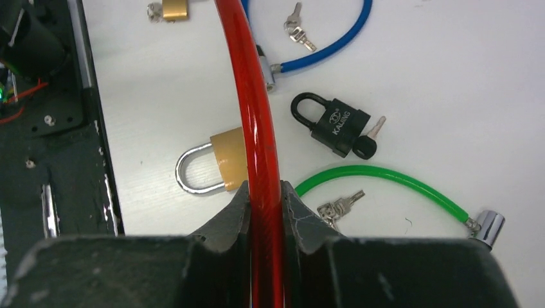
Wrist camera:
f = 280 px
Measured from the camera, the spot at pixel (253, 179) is 10.8 centimetres away.
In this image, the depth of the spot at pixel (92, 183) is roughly 31.3 centimetres.
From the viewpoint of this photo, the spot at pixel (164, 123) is 33.5 centimetres away.
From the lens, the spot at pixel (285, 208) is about 10.3 centimetres away.
